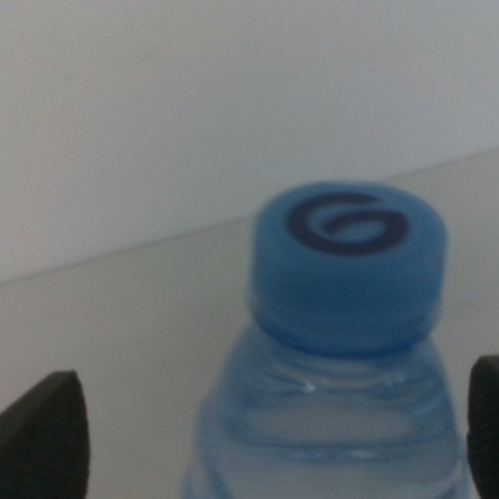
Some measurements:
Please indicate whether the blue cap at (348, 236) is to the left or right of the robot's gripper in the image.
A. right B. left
A.
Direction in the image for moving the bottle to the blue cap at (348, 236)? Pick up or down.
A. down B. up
B.
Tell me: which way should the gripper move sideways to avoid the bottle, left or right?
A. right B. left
B.
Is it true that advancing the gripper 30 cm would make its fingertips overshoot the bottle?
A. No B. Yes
B.
